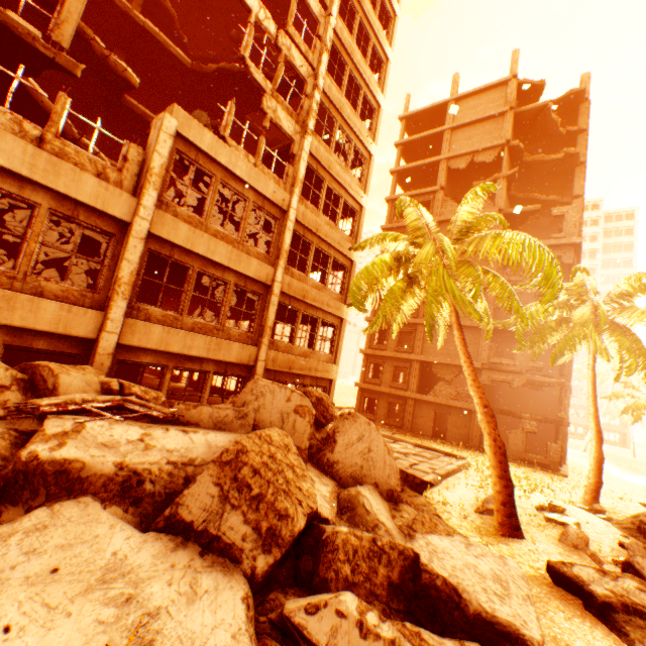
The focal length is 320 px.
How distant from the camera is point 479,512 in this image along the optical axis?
9.31m

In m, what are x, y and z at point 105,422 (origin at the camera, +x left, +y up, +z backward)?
(3.11, -1.42, -4.61)

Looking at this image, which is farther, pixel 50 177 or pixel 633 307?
pixel 633 307

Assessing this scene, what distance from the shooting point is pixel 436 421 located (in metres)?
34.5

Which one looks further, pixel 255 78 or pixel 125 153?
pixel 255 78

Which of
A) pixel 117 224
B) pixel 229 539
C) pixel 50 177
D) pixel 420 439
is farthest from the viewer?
pixel 420 439

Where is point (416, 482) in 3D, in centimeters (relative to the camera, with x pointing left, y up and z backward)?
(-266, -456, -921)

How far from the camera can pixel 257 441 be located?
14.0ft

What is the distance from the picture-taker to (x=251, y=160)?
11.2 m

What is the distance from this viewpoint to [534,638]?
3756 millimetres

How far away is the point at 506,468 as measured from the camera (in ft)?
27.5

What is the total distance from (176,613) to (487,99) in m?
37.9

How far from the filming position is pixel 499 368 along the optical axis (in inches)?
917

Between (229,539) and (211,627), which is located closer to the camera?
(211,627)

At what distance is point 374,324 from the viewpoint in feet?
40.5

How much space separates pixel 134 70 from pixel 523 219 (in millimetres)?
27391

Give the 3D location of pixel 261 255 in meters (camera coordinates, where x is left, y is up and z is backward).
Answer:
(2.22, 2.45, -11.77)

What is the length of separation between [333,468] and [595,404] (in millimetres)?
14128

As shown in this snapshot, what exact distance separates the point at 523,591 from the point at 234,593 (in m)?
4.07

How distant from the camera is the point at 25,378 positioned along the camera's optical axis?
5852mm

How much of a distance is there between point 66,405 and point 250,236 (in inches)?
503

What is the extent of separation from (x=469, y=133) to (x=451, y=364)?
821 inches

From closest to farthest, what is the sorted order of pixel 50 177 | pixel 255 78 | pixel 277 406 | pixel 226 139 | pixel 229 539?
pixel 229 539 < pixel 277 406 < pixel 50 177 < pixel 226 139 < pixel 255 78
